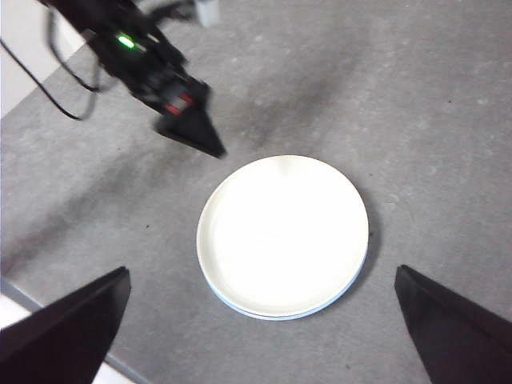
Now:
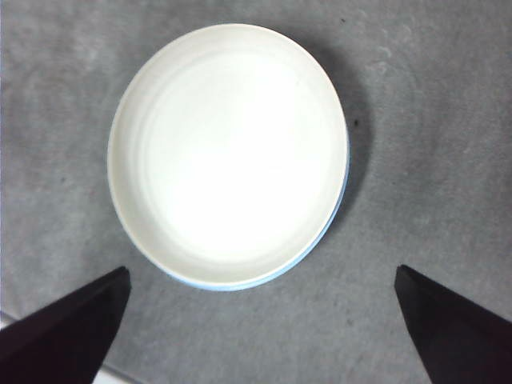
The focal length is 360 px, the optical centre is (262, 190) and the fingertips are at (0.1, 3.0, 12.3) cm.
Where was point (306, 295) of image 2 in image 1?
[318, 342]
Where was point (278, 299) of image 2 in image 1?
[296, 342]
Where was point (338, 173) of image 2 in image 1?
[359, 251]
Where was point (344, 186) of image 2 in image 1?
[361, 265]
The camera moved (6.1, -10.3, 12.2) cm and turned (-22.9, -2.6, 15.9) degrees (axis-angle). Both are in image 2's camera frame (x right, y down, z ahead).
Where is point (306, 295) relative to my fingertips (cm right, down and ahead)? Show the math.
Same point in image 1: (318, 342)
Lens distortion: small
With the camera's turn undone = (318, 342) rotated by (22.9, 2.6, -15.9) degrees = (348, 171)
Disparity in y = 171 - 295 = -124 px
Pixels from centre = 171 - 190 = -19 px
Depth = (focal length · move down - pixels from centre · move ahead) / disparity = (360 · (-10.3) - (-19) · 12.2) / (-124) = (-3708 - (-231.8)) / (-124) = -3476.2 / (-124) = 28.0 cm
Right of the camera = (x - centre x) · depth / focal length = (306 - 262) · 28.0 / 360 = 3.4 cm
Down from the camera = (y - centre y) · depth / focal length = (295 - 190) · 28.0 / 360 = 8.2 cm
Offset = (right, down, depth) - fingertips = (3.4, 8.2, 28.0) - (0.1, 3.0, 12.3) = (3.3, 5.2, 15.7) cm
Would the fingertips close on that exact spot? no
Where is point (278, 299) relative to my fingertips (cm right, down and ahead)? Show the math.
Same point in image 1: (296, 342)
Lens distortion: small
With the camera's turn undone = (296, 342) rotated by (22.9, 2.6, -15.9) degrees = (328, 176)
Disparity in y = 176 - 299 = -123 px
Pixels from centre = 176 - 190 = -14 px
Depth = (focal length · move down - pixels from centre · move ahead) / disparity = (360 · (-10.3) - (-14) · 12.2) / (-123) = (-3708 - (-170.8)) / (-123) = -3537.2 / (-123) = 28.8 cm
Right of the camera = (x - centre x) · depth / focal length = (278 - 262) · 28.8 / 360 = 1.3 cm
Down from the camera = (y - centre y) · depth / focal length = (299 - 190) · 28.8 / 360 = 8.7 cm
Offset = (right, down, depth) - fingertips = (1.3, 8.7, 28.8) - (0.1, 3.0, 12.3) = (1.2, 5.7, 16.5) cm
Would the fingertips close on that exact spot? no
